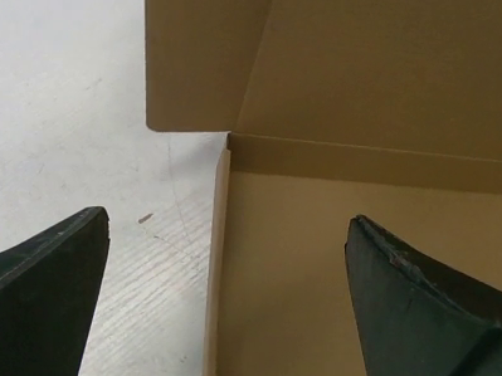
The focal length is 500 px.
Question: If you faced the camera, which of your ears, right or left, would be farther from the box seen at (x=410, y=38)?
Answer: right

Question: If the lid seen at (x=429, y=6) were removed, would the number of items to the right of the gripper, from the camera's view, go down?
Answer: yes

Question: Because of the box seen at (x=410, y=38), which side of the frame is the safe lane, right or left?
Answer: left

Question: To push the lid seen at (x=429, y=6) off the nearer of the photo's left and right edges, which side of it do I poke, right or left?
Answer: left

